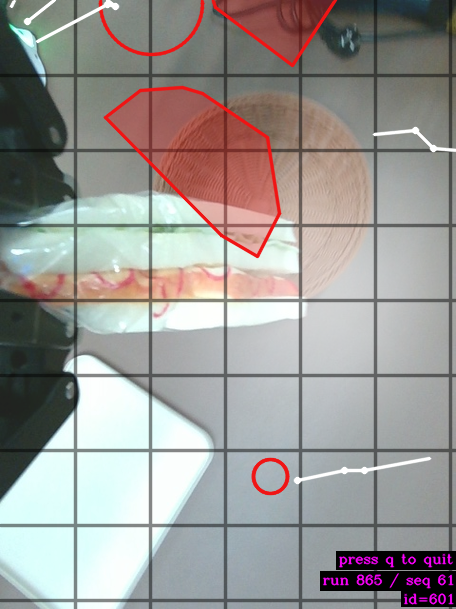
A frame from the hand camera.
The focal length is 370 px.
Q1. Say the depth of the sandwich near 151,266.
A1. 4.6 in.

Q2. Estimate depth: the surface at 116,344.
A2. 22.6 in.

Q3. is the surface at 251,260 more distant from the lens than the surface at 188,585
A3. No.

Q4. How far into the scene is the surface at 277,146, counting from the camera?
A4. 20.9 in.

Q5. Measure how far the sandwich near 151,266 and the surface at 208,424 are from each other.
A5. 18.5 in.

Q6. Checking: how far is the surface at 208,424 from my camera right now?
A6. 21.6 in.

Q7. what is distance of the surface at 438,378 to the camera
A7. 19.7 in.

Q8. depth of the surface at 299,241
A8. 20.8 in.

